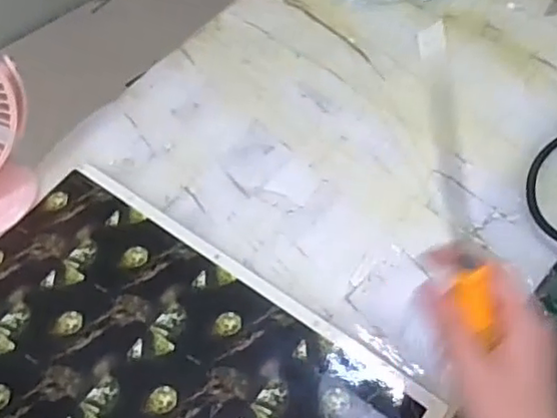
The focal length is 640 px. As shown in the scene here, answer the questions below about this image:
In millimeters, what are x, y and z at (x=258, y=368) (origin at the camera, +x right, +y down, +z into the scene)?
(-14, 118, 473)

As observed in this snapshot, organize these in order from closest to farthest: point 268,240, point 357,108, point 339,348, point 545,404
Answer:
point 545,404, point 339,348, point 268,240, point 357,108

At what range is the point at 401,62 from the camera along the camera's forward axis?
633 millimetres

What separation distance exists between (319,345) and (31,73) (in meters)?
1.51

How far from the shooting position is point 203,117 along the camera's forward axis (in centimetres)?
62.1

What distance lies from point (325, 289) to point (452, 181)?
150 mm

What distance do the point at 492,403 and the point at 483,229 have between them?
20.1 centimetres

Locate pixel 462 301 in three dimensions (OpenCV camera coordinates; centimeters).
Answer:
(10.6, 5.3, 36.2)

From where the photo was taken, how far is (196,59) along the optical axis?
668mm

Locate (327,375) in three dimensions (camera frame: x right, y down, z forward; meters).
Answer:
(0.036, 0.122, 0.467)

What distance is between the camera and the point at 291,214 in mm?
550

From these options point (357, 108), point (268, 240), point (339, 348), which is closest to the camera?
point (339, 348)

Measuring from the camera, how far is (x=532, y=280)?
0.50m

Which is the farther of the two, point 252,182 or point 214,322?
point 252,182

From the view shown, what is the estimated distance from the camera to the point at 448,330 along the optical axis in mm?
366

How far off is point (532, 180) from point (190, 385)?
1.065 feet

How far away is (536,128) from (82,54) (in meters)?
1.52

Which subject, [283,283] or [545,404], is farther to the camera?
[283,283]

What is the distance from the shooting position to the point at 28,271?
53.7cm

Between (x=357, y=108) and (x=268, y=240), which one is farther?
(x=357, y=108)

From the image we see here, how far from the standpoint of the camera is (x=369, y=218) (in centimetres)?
53.6

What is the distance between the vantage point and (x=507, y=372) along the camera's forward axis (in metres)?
0.35

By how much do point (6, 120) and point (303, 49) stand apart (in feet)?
0.95
